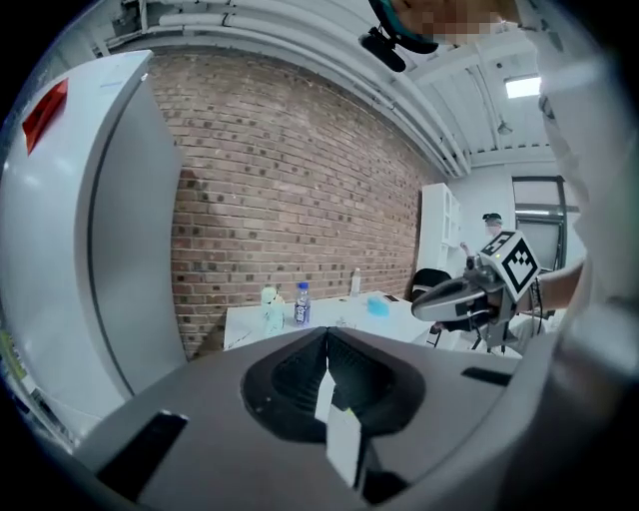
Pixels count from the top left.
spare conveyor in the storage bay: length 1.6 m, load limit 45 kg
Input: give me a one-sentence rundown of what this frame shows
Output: A fisheye view past a gripper's dark jaws into a room with a brick wall, a tall white cabinet-like unit on the left, a white table with bottles on it, and a second device with a black-and-white marker on the right.
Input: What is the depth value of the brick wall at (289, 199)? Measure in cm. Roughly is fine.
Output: Close to 85 centimetres.
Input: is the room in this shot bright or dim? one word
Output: Bright
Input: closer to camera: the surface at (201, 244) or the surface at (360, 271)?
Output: That would be the surface at (201, 244).
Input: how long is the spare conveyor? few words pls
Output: 1.6 m
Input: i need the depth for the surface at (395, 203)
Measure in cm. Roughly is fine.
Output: Close to 136 centimetres.
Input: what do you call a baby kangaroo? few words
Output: A joey
